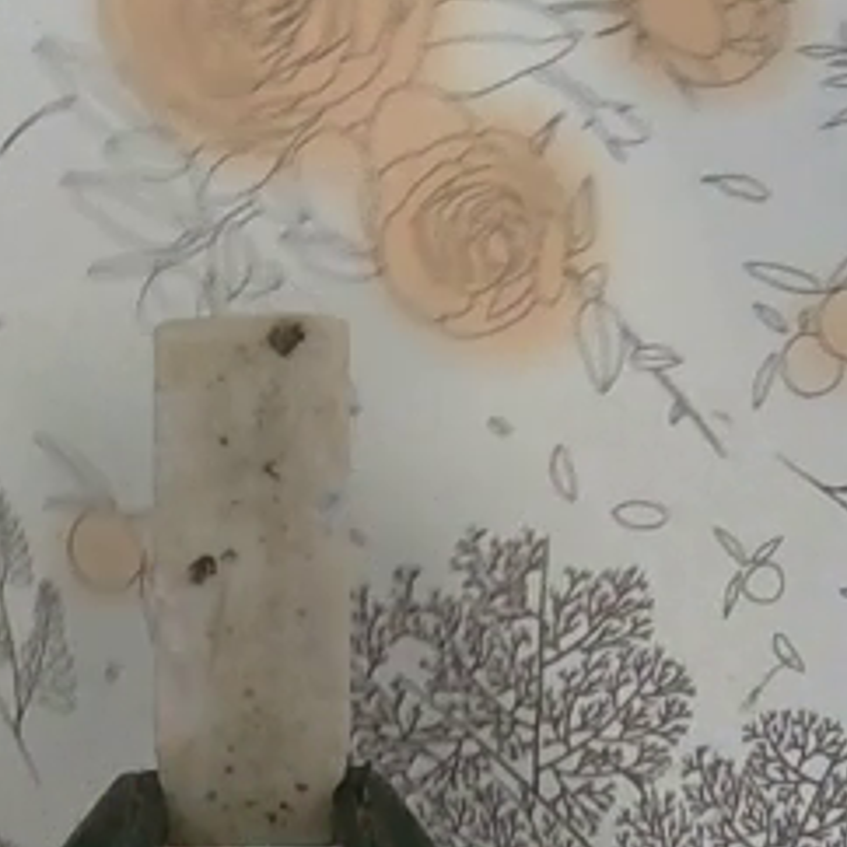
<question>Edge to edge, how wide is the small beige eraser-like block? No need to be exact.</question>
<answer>Probably around 2 cm.</answer>
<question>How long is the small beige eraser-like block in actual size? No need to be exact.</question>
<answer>Roughly 5 cm.</answer>
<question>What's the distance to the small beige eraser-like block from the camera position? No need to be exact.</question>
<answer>It's 14 cm away.</answer>
